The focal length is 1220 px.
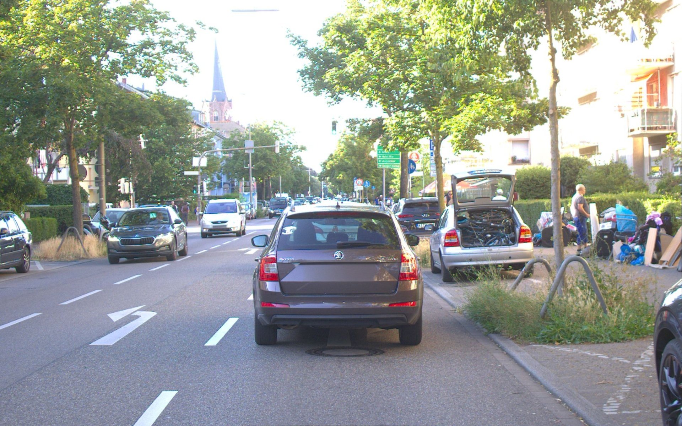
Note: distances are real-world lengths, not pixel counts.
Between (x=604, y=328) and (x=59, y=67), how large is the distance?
29362 millimetres

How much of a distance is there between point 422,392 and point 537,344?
3284mm

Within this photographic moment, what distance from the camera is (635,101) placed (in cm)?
5217

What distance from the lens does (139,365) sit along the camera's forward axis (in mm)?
11390

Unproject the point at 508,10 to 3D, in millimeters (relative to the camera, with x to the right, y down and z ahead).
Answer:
(1898, -2206, 13626)

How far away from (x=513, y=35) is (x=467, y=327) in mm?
3944

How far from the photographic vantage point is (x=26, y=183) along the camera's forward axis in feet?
139

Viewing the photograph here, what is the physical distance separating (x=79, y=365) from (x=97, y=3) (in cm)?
2428

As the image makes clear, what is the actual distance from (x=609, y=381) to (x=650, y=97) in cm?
4629

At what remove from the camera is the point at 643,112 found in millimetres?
50468

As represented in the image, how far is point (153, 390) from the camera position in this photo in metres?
9.75

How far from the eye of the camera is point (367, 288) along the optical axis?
11477 millimetres

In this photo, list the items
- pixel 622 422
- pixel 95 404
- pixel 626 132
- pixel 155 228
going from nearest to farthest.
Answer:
pixel 622 422, pixel 95 404, pixel 155 228, pixel 626 132

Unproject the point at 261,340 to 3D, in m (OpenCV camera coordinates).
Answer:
(-0.77, 1.32, 12.22)

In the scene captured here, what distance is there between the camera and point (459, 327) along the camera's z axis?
48.4 ft

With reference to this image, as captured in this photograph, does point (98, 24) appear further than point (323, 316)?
Yes

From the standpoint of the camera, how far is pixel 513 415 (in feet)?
28.7

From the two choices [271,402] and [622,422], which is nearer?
[622,422]

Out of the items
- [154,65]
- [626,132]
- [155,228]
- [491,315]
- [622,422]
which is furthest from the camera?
[626,132]

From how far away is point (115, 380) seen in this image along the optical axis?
10.3 m

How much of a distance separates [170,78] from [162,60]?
8.78 ft

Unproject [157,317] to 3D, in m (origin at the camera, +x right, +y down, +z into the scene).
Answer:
(-2.37, 1.41, 15.92)

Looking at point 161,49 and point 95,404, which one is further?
point 161,49
